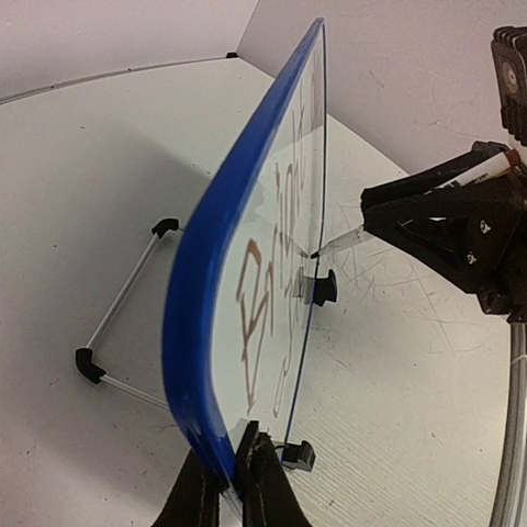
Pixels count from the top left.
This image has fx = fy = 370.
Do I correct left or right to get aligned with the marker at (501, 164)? Right.
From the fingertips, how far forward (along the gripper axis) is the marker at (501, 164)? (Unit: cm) 9.7 centimeters.
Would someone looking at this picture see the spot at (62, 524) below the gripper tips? Yes.
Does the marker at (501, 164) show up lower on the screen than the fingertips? No.
